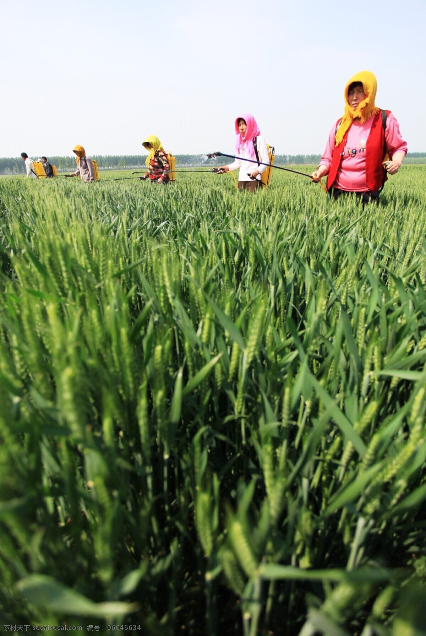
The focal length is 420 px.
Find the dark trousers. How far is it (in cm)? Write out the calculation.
Location: (358, 194)
Endpoints: (328, 192), (380, 197)
Span in pixels = √((380 - 328)² + (197 - 192)²) = 52 px
True span ≈ 39.0 cm
Depth = focal length × true span / span in pixels = 420 × 39.0 / 52 = 315.0 cm
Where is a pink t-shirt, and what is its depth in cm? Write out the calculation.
Location: (358, 152)
Endpoints: (333, 184), (397, 121)
Span in pixels = √((397 - 333)² + (184 - 121)²) = 90 px
True span ≈ 64.8 cm
Depth = focal length × true span / span in pixels = 420 × 64.8 / 90 = 302.4 cm
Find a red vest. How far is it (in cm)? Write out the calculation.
Location: (370, 156)
Endpoints: (327, 189), (389, 110)
Span in pixels = √((389 - 327)² + (189 - 110)²) = 100 px
True span ≈ 70.9 cm
Depth = focal length × true span / span in pixels = 420 × 70.9 / 100 = 297.8 cm
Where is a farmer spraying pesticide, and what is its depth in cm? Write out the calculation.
Location: (362, 144)
Endpoints: (355, 194), (372, 73)
Span in pixels = √((372 - 355)² + (194 - 73)²) = 122 px
True span ≈ 87.7 cm
Depth = focal length × true span / span in pixels = 420 × 87.7 / 122 = 301.9 cm
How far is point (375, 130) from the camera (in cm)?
294.3
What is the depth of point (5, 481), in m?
0.81
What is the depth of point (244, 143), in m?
4.76
